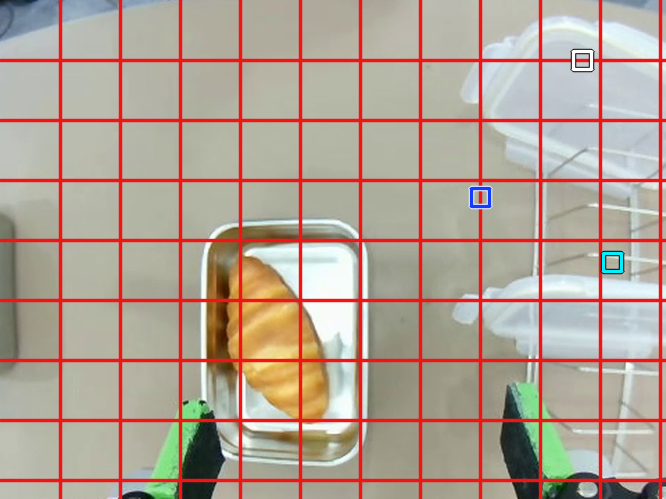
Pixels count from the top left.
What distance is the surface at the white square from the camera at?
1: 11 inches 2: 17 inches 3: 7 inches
1: 11 inches
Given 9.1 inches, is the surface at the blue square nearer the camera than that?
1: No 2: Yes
1: No
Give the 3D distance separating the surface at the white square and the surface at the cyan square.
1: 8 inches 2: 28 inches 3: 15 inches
1: 8 inches
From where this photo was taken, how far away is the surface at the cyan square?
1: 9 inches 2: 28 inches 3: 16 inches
3: 16 inches
